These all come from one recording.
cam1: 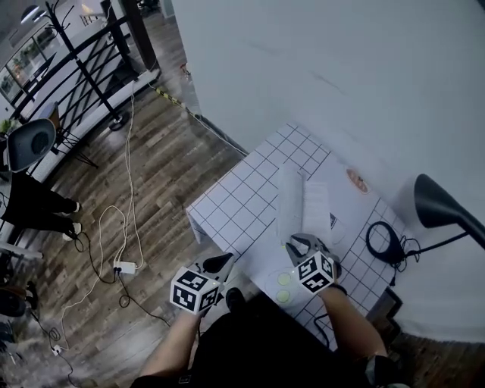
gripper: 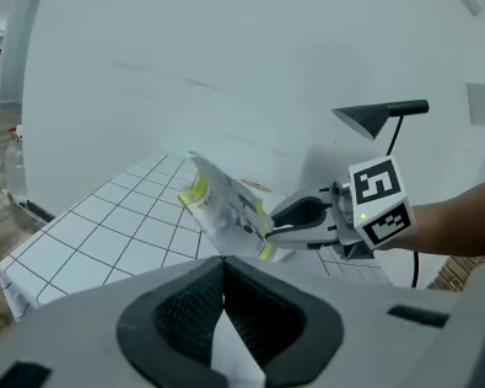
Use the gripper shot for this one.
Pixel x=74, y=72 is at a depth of 51.0 cm.
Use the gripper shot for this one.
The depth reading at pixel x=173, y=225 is 37.1 cm.
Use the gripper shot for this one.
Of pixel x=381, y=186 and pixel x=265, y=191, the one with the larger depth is pixel x=265, y=191.
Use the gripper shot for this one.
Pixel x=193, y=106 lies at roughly 61.2 cm from the camera.
